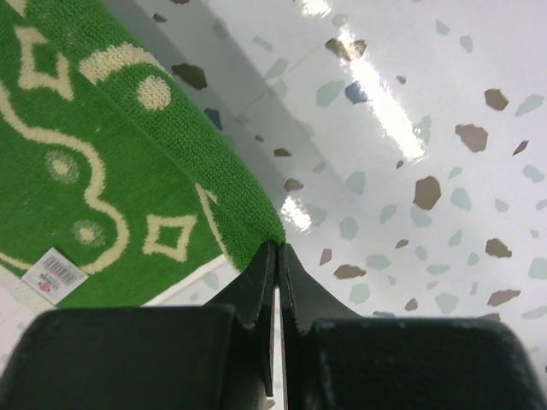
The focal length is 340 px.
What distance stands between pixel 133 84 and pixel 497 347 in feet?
0.433

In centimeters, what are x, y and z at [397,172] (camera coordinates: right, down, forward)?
(6.6, -2.1, 19.1)

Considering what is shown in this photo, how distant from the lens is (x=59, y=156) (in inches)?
7.58

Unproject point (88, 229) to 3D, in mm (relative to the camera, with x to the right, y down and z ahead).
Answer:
(-122, 12, 213)

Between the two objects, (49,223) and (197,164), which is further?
(49,223)

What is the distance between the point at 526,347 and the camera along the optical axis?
242mm

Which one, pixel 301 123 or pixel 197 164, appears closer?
pixel 197 164

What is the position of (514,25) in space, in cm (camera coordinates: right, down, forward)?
(10.9, -8.6, 15.5)

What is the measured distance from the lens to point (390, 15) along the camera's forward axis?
0.514 ft

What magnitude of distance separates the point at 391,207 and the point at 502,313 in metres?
0.117

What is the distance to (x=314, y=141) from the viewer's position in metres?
0.186

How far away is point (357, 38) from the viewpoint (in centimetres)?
16.2

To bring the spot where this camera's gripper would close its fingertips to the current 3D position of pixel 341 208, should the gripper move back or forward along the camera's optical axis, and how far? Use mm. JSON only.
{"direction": "forward", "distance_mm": 54}

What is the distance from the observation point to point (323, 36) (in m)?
0.162

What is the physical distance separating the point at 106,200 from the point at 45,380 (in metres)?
0.194

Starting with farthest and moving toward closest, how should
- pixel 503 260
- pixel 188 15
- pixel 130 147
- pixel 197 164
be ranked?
pixel 503 260 > pixel 130 147 > pixel 188 15 > pixel 197 164

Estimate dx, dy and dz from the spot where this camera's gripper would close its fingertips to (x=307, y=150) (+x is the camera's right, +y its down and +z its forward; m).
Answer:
(0.016, -0.051, 0.039)

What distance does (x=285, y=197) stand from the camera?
0.664ft

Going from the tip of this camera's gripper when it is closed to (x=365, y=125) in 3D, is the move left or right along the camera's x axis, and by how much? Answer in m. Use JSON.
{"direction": "right", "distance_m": 0.047}

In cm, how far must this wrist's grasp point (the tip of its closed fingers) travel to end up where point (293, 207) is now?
5.9

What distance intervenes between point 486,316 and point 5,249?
13.17 inches

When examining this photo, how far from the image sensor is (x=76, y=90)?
0.572 ft

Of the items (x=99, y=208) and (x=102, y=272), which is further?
(x=102, y=272)

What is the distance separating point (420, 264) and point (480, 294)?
0.049 meters

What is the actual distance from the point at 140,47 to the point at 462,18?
14.4 centimetres

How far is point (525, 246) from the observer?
0.675 feet

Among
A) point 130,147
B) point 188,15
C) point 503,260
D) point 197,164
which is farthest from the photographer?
point 503,260
